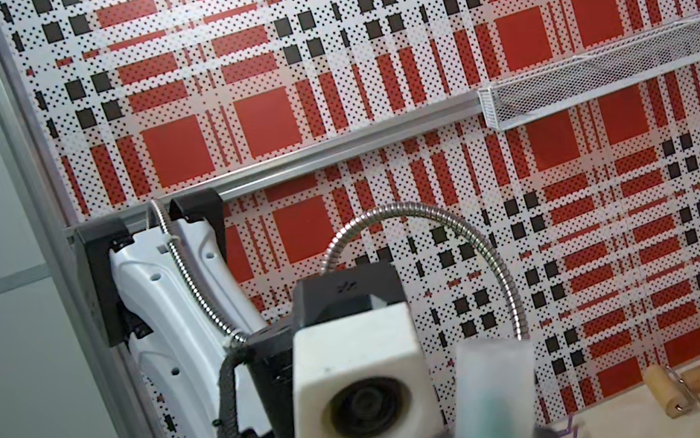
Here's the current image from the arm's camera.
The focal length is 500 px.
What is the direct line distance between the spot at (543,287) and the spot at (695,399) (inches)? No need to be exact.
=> 9 in
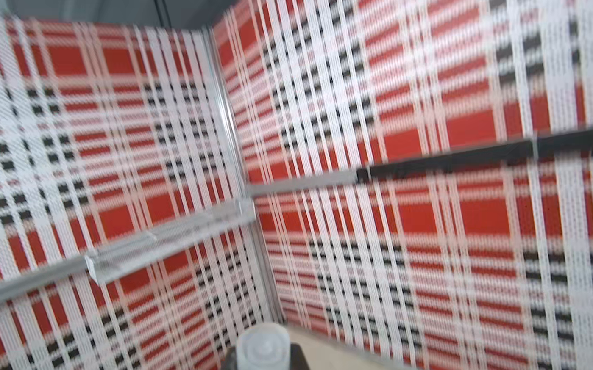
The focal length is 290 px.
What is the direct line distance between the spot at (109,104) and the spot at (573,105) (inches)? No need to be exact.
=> 34 in
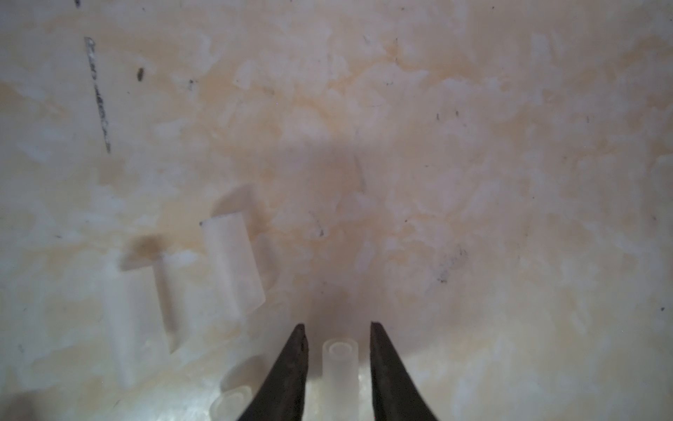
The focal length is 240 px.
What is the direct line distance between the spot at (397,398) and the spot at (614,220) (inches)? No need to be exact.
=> 7 in
